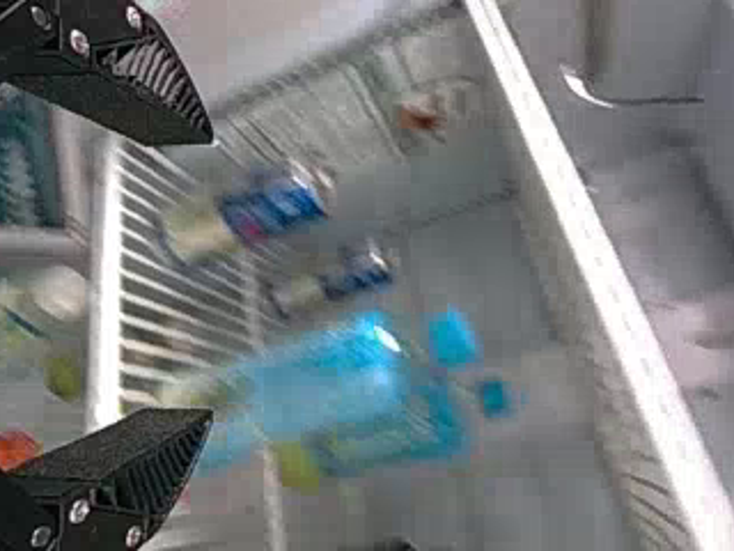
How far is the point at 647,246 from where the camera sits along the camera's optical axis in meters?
0.528

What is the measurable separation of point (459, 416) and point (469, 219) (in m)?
0.296

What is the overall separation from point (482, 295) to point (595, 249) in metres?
0.375

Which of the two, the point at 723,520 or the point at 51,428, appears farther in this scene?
the point at 51,428

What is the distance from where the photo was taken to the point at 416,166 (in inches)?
20.73

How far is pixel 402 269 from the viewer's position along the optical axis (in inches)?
25.18

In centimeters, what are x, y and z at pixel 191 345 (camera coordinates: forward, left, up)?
(39.1, 13.5, -5.4)

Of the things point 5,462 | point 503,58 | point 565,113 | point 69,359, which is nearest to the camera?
point 503,58

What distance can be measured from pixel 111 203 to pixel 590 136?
47.2cm

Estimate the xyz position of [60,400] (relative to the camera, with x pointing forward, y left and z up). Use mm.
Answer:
(588, 352, -144)

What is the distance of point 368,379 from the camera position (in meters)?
0.277

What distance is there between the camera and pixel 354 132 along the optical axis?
46.4 centimetres

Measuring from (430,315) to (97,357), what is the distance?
1.270 feet

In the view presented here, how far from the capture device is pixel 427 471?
54.9 centimetres

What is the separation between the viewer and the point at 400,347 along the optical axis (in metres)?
0.289

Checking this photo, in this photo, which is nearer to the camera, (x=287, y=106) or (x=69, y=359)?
(x=287, y=106)

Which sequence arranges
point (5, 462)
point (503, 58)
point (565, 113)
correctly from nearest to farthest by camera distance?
point (503, 58) → point (5, 462) → point (565, 113)

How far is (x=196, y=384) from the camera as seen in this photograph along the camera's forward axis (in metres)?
0.317

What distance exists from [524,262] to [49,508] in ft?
1.809

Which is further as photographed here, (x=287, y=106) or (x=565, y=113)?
(x=565, y=113)

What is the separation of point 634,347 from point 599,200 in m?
0.404

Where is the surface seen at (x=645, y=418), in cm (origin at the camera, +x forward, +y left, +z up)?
(19.3, -11.1, -5.7)

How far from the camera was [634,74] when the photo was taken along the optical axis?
0.468 meters
